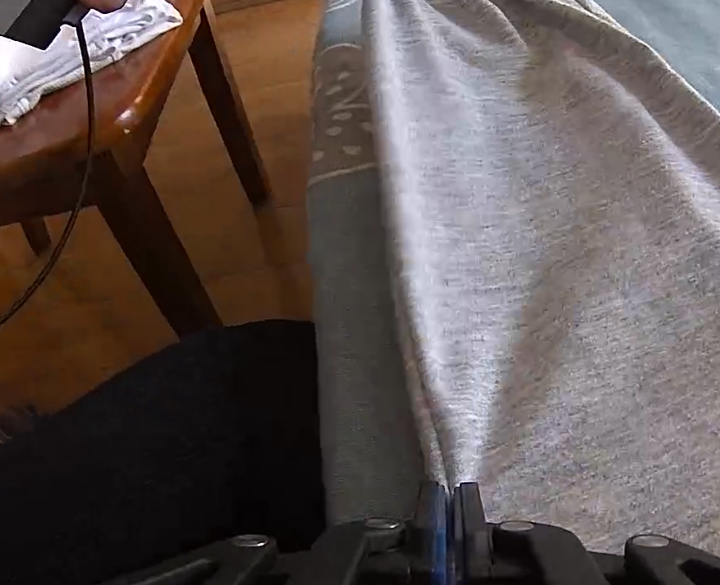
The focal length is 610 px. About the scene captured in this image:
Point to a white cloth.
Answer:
(51, 55)

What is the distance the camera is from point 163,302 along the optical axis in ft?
1.909

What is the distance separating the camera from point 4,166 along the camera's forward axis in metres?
0.445

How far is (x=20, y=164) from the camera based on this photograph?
0.444 metres

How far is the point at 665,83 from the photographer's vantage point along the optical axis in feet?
0.761

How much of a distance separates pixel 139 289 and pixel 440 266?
879mm

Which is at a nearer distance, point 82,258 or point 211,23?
point 211,23

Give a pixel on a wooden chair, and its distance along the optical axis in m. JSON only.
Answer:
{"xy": [74, 129], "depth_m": 0.442}

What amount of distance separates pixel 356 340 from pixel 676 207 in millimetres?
124

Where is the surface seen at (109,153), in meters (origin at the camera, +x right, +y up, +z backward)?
(-0.198, 0.112, -0.446)

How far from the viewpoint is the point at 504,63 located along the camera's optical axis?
0.305m

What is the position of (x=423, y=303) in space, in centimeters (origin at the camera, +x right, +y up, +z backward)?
(2.0, -0.4, -19.4)

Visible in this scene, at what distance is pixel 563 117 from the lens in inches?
9.24

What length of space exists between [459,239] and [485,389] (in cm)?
6.2

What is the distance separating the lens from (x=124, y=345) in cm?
92.6

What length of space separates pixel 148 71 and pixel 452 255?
398mm

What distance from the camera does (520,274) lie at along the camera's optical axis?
19.4 centimetres

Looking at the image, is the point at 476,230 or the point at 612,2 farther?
the point at 612,2

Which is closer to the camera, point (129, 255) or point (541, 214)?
point (541, 214)
